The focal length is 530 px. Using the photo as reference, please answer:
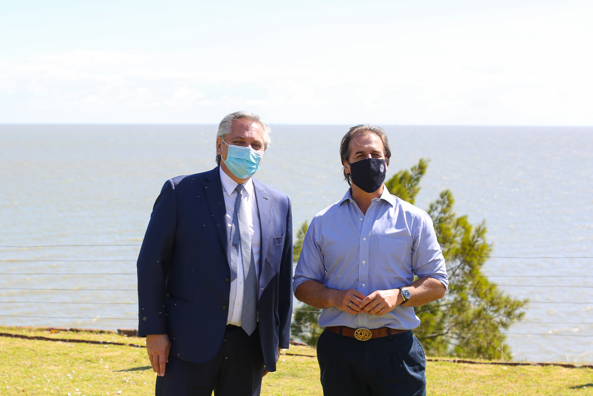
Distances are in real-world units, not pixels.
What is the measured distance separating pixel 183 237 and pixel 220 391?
34.6 inches

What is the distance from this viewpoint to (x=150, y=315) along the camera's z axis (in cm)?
279

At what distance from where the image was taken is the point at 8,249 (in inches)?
751

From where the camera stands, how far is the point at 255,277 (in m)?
2.95

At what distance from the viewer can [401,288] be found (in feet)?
9.17

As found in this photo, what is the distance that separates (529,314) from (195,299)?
1430 cm

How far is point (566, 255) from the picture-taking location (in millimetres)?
21291

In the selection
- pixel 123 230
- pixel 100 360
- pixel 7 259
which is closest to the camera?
pixel 100 360

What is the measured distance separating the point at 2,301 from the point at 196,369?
38.8 ft

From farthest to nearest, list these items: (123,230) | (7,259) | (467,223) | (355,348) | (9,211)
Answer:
(9,211)
(123,230)
(7,259)
(467,223)
(355,348)

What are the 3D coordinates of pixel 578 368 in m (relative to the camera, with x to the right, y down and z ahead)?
(2.86, 1.73, 5.45)

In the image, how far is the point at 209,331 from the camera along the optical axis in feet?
9.23

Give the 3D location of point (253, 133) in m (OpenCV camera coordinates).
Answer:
(-0.24, -0.37, 3.04)

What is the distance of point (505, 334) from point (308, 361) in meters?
6.56

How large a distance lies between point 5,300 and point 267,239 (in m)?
13.7

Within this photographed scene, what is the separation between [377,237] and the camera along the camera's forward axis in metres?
2.87

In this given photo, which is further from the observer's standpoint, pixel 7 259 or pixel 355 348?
pixel 7 259

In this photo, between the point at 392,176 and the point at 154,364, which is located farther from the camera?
the point at 392,176

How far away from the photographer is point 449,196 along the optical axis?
9.46 m

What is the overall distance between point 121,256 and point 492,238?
614 inches

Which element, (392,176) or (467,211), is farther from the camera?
(467,211)

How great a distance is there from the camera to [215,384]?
2.96m

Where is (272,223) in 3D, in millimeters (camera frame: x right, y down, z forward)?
(-137, 145, 3078)
